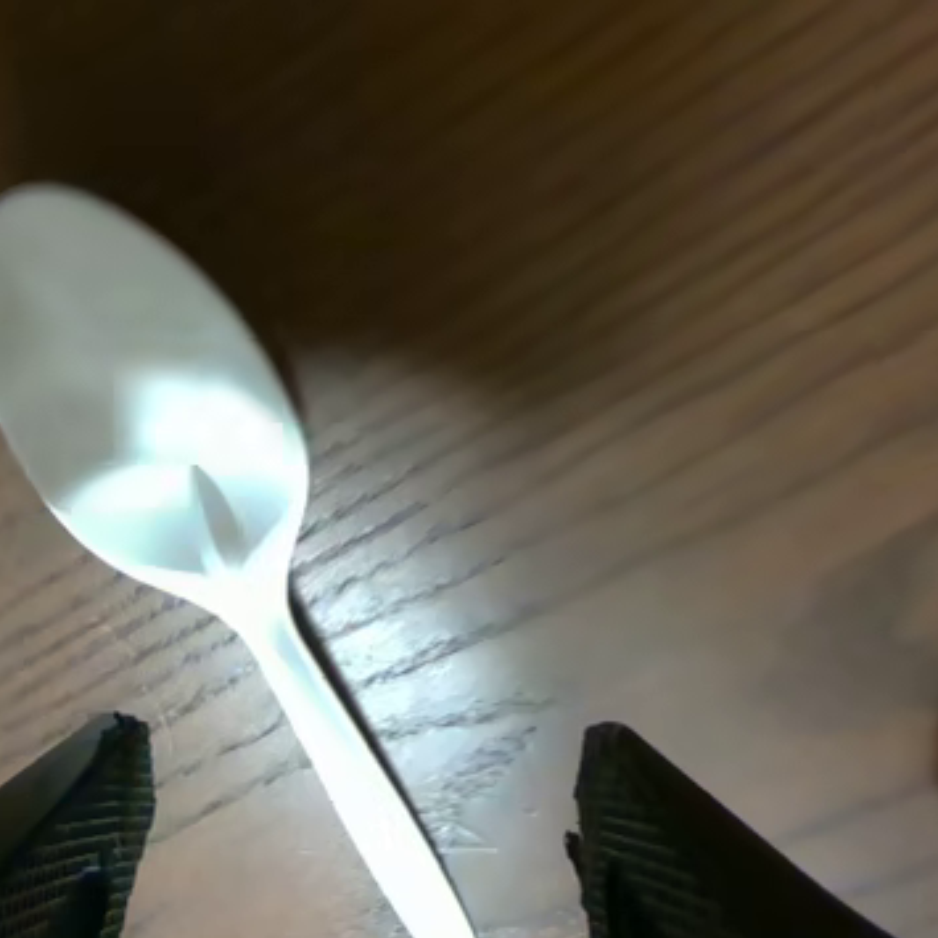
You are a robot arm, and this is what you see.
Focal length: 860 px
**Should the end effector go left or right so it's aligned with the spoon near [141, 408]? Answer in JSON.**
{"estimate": "left"}

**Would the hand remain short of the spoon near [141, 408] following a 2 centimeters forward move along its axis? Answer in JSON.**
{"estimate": true}

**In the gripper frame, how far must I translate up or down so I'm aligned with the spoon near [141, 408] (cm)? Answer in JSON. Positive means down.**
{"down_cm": -3.0}

